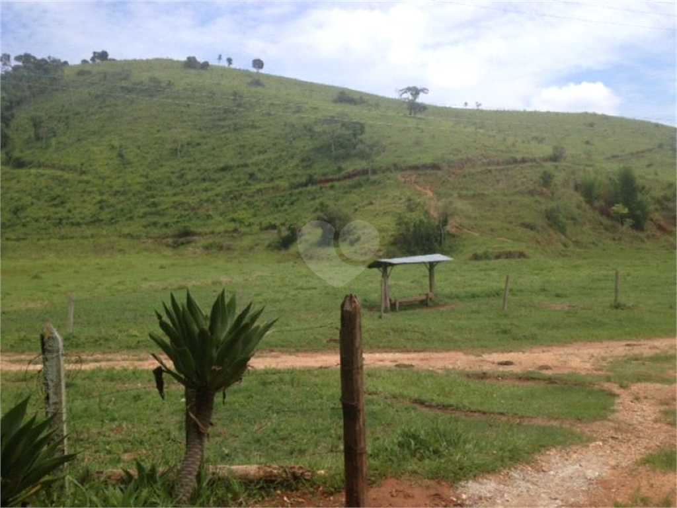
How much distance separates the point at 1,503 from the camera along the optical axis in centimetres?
395

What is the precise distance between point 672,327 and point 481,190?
27.3m

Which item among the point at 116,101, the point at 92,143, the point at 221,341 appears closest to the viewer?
the point at 221,341

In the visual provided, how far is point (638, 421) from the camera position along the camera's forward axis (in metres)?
8.67

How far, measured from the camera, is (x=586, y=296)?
2189 cm

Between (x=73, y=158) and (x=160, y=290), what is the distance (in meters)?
39.4

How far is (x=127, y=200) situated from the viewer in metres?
50.1

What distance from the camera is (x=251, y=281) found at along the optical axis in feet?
83.8

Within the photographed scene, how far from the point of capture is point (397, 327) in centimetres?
1686

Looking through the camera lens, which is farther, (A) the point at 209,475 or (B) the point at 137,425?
(B) the point at 137,425

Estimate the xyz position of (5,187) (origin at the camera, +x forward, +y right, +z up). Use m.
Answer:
(52.41, -23.96, 4.78)

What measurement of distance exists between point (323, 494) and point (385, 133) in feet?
182

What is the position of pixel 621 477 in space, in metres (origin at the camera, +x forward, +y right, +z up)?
(6.37, 2.47, -1.96)

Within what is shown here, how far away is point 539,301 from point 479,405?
39.5ft

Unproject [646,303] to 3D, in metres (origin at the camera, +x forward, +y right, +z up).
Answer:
(20.59, 8.71, -1.41)

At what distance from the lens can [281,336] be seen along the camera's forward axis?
52.6ft

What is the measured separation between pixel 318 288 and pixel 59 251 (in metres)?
23.2

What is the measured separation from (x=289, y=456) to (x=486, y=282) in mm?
18307

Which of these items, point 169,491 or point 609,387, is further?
point 609,387

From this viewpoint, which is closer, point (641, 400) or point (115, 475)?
point (115, 475)

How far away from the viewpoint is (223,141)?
6184cm

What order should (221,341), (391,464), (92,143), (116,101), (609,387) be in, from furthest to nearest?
(116,101)
(92,143)
(609,387)
(391,464)
(221,341)

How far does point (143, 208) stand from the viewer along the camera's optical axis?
48.3 meters
